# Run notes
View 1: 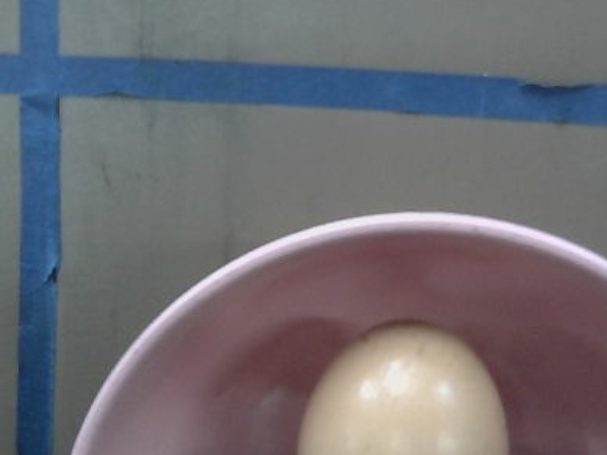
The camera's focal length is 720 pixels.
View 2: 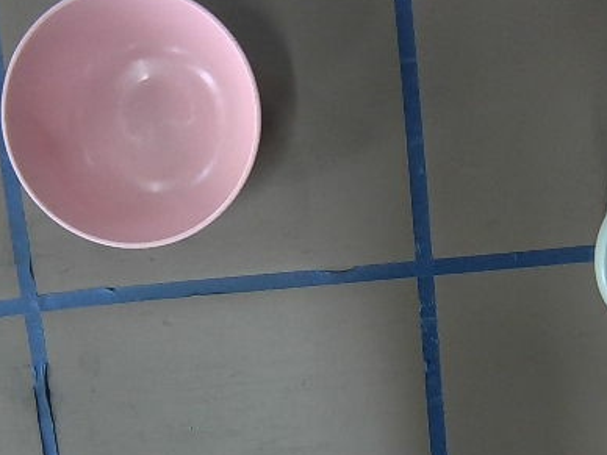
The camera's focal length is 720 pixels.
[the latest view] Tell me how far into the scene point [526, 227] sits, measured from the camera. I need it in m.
0.419
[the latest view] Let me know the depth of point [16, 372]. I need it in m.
0.456
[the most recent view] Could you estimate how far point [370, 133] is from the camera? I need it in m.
0.423
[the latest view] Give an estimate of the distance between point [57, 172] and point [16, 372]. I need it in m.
0.136
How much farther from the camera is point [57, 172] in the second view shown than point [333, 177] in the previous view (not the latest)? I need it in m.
0.227
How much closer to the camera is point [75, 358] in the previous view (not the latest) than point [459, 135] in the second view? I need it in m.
0.226
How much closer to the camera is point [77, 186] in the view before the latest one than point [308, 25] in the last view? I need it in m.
0.231
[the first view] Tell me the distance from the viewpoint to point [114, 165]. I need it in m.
0.188
